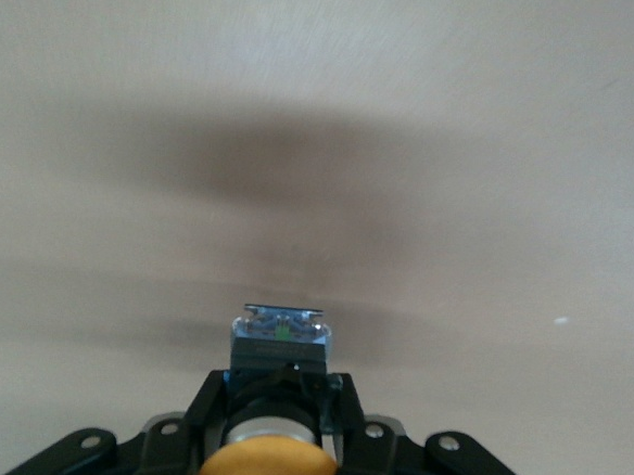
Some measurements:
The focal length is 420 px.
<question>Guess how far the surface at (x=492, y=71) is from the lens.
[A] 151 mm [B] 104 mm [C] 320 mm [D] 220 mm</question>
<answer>A</answer>
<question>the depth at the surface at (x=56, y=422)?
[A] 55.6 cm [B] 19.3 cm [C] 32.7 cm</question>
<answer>B</answer>
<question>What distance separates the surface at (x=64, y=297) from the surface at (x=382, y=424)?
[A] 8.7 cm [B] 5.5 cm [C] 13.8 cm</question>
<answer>C</answer>
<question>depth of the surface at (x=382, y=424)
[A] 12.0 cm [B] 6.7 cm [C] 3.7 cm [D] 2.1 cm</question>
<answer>A</answer>
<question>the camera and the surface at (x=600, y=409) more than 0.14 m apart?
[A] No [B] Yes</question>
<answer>B</answer>
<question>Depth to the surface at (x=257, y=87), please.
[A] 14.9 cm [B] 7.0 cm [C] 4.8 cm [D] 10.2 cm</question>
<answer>A</answer>
